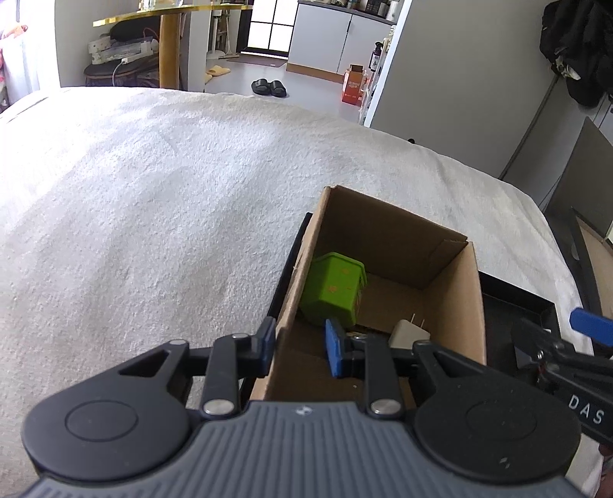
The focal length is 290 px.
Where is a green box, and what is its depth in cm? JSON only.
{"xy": [333, 293], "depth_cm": 23.2}
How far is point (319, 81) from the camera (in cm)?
222.7
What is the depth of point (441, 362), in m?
0.084
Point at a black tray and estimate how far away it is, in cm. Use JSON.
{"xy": [513, 307], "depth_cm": 33.9}
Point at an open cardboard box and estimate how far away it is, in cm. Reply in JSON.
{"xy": [473, 307], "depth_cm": 21.0}
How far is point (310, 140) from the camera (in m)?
0.533
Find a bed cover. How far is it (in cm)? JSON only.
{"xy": [153, 211], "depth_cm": 33.2}
